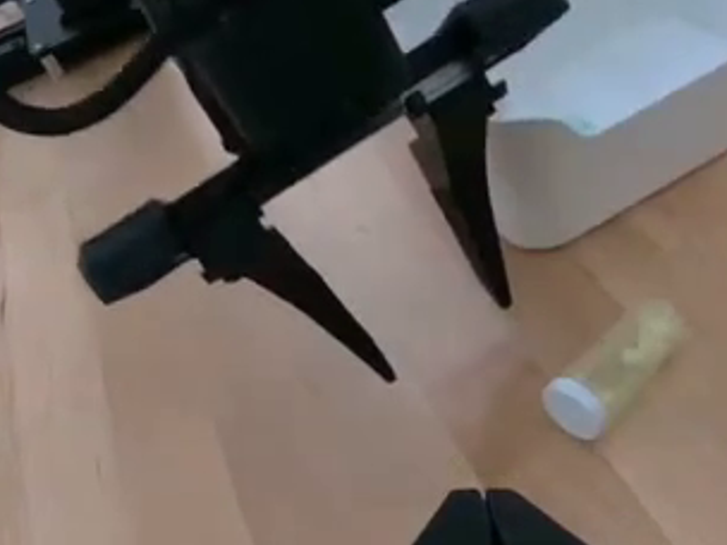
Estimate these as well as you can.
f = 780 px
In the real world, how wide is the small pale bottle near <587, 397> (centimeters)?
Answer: about 2.4 cm
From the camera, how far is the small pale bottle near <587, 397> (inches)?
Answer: about 11.6 in
